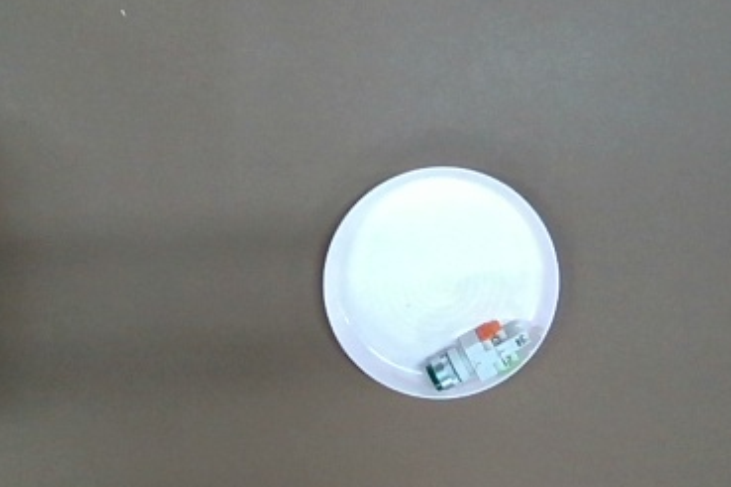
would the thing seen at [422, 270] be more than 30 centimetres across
No
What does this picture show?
A round white plate on a plain brownish-grey surface, with a small grey and white device with orange and green parts lying near its lower right edge.
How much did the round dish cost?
Can't tell from the photo.
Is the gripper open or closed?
The gripper can't be seen in this photo, so I can't tell.
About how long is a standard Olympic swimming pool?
50 metres
